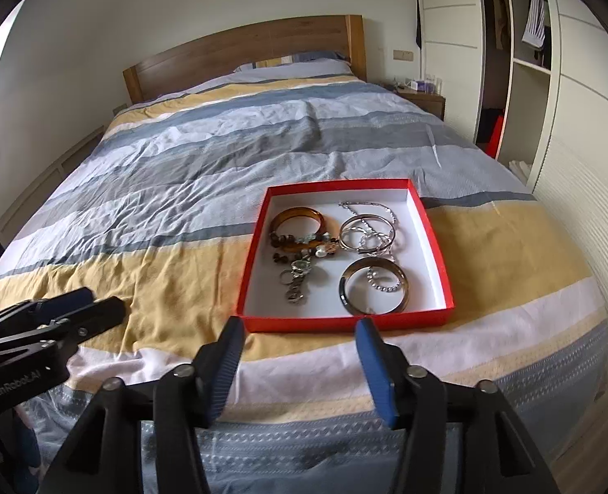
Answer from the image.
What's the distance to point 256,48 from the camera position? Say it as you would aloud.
Fifty-four inches.

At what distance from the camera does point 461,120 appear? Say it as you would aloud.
Fifty inches.

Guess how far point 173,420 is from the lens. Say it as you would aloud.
Two inches.

